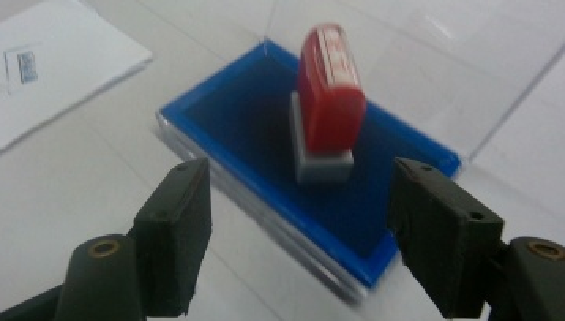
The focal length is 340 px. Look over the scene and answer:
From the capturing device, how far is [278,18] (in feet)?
0.839

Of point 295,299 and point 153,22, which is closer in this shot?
point 295,299

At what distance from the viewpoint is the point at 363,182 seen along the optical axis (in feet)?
0.528

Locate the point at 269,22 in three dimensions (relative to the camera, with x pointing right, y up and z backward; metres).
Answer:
(-0.010, 0.101, -0.252)

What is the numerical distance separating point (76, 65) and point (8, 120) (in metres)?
0.053

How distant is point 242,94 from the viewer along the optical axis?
18.8 cm

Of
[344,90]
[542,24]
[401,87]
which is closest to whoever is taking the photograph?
[344,90]

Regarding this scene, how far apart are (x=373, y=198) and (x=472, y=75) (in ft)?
0.443

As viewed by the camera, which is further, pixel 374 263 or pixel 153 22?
pixel 153 22

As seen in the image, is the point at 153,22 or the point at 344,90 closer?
the point at 344,90

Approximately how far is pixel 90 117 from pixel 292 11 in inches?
6.40

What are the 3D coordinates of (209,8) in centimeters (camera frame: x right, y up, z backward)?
(-5.6, 11.5, -25.8)

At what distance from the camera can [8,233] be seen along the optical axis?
150 mm

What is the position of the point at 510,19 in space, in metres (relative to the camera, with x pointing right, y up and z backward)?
(0.175, 0.108, -0.271)

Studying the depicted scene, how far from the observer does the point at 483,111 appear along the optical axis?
0.213 meters

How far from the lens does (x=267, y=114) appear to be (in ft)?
0.594

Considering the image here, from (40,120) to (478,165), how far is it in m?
0.245

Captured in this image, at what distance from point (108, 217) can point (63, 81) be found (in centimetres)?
10.3

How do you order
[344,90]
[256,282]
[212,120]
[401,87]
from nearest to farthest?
[344,90]
[256,282]
[212,120]
[401,87]

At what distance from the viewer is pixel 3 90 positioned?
19.8 centimetres

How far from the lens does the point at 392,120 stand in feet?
0.594

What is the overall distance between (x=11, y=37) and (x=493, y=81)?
1.069ft

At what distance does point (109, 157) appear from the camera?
177mm
